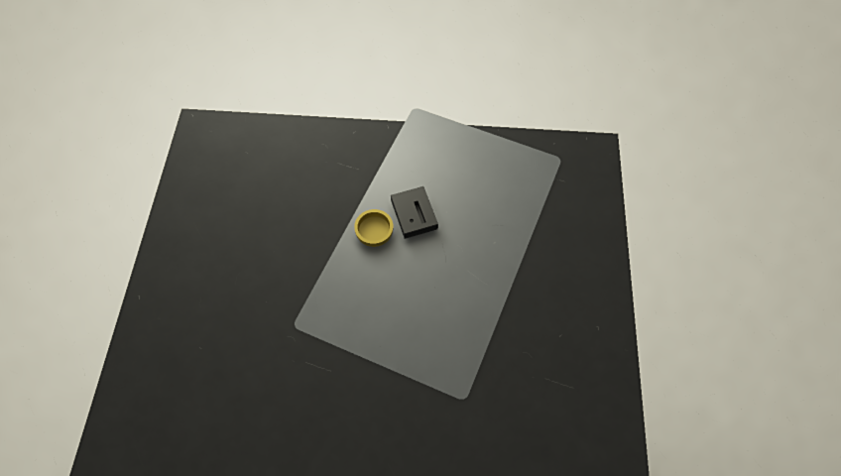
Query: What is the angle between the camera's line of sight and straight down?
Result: 27 degrees
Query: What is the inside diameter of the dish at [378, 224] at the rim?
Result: 4.9cm
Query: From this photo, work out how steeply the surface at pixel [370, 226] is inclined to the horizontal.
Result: 0 degrees
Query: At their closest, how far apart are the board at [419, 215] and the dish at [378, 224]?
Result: 1.0cm
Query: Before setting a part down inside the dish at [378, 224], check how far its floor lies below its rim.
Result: 1.2cm
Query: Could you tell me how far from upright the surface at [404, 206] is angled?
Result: 90 degrees
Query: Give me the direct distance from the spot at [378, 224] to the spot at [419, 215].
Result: 6.3cm
